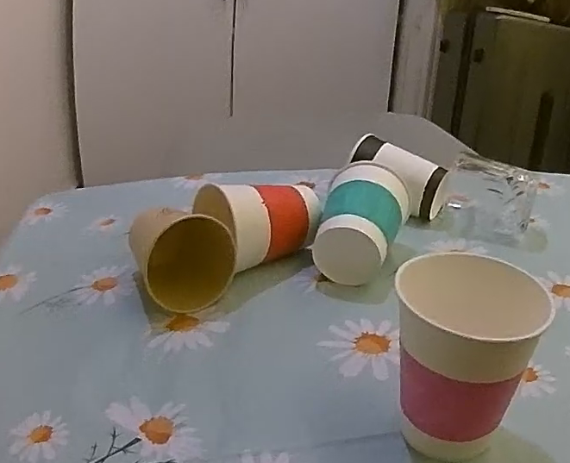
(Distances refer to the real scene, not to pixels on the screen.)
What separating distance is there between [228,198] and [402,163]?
0.198m

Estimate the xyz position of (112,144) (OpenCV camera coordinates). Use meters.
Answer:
(-0.565, -0.295, 1.656)

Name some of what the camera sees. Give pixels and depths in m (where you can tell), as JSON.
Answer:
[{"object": "tan cup", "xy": [184, 271], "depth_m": 0.396}, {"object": "pink-band cup", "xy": [467, 361]}, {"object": "clear glass", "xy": [497, 193]}]

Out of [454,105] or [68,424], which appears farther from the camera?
[454,105]

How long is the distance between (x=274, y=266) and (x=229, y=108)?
1.305m

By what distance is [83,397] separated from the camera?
0.305 metres

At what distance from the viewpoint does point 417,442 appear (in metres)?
0.251

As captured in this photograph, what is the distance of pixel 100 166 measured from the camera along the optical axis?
1678mm

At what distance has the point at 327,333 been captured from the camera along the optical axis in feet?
1.163

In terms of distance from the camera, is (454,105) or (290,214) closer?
(290,214)

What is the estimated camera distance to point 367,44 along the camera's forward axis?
63.95 inches

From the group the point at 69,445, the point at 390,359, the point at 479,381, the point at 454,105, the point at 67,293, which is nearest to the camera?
the point at 479,381

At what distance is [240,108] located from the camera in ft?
5.468

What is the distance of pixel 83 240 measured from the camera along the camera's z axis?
499 mm

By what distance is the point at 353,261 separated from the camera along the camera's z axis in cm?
39.6

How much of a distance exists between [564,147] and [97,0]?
55.59 inches

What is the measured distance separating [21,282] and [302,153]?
50.5 centimetres

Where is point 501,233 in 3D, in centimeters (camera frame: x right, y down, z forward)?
(20.8, -0.2, 48.9)
